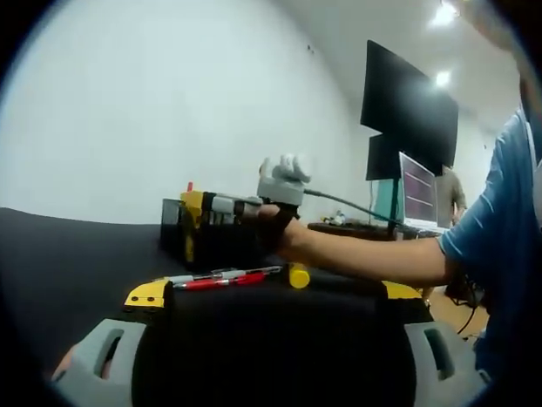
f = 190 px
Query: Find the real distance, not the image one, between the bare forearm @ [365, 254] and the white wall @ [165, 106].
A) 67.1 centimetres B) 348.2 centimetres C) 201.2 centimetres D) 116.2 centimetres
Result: A
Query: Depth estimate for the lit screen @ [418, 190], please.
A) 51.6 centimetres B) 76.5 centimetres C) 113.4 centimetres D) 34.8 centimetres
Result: A
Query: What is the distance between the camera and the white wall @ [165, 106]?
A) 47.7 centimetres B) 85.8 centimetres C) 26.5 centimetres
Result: A
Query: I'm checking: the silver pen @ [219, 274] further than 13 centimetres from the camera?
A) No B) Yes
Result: B
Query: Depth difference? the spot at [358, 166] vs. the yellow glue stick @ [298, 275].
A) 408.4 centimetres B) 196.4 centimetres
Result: B
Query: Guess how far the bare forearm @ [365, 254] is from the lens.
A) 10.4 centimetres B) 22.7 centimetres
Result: B
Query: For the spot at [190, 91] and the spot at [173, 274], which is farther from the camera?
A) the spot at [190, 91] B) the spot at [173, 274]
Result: A
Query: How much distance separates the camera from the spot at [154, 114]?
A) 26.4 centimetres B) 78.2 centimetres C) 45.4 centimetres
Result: C
